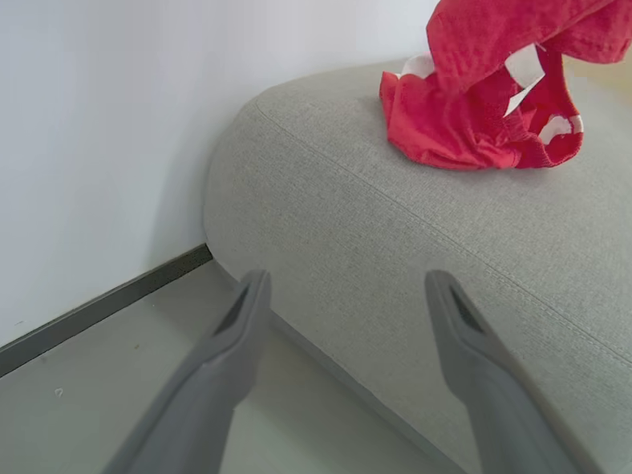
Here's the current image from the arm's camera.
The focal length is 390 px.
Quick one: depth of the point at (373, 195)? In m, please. 0.371 metres or so.
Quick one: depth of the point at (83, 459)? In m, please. 0.436 metres or so.
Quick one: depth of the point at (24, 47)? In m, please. 0.306 metres or so.
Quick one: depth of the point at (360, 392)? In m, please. 0.494 metres or so.
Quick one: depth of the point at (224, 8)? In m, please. 0.412 metres or so.
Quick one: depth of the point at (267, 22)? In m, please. 0.468 metres or so.
